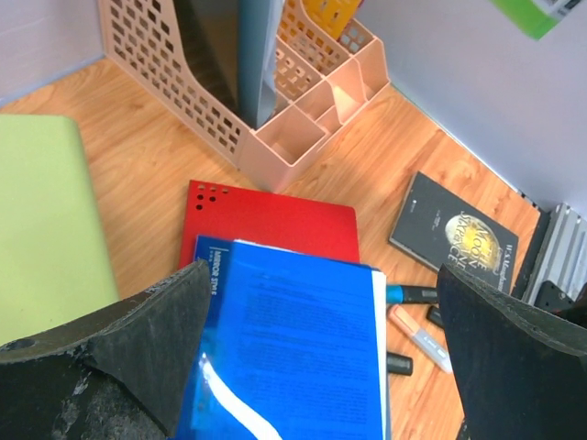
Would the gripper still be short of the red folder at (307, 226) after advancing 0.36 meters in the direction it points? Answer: no
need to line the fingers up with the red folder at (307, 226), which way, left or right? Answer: left
